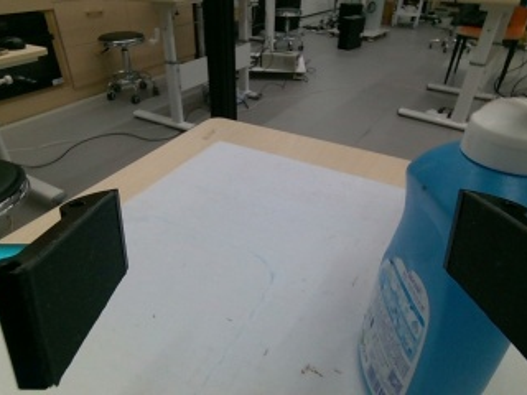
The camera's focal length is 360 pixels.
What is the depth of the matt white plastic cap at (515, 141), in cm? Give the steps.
Real size ≈ 2.9 cm
Edge pixels: (513, 172), (519, 97)
Size in pixels = √((519 − 513)² + (172 − 97)²) = 75 px
Depth = focal length × real size / size in pixels = 360 × 2.9 / 75 = 13.9 cm
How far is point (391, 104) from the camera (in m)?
2.616
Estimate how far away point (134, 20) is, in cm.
266.5
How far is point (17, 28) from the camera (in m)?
2.069
